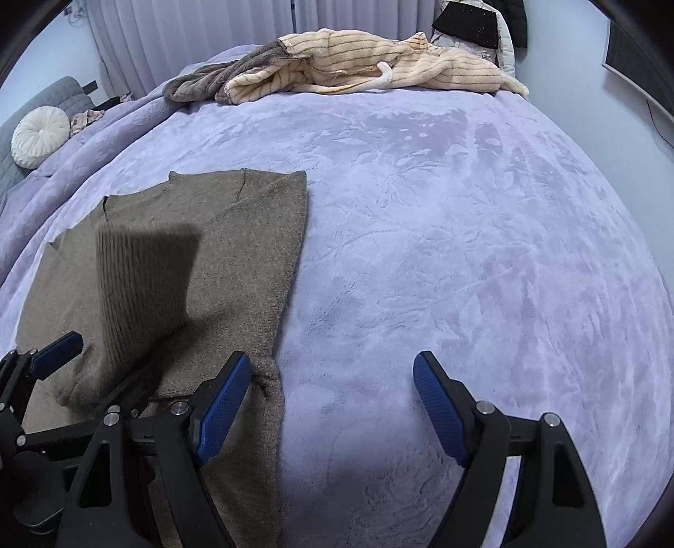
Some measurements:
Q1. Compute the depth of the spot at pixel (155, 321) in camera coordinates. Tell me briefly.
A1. About 11.3 centimetres from the camera.

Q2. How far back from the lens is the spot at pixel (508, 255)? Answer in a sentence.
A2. The depth is 16.4 centimetres.

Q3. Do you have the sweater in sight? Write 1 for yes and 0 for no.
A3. 1

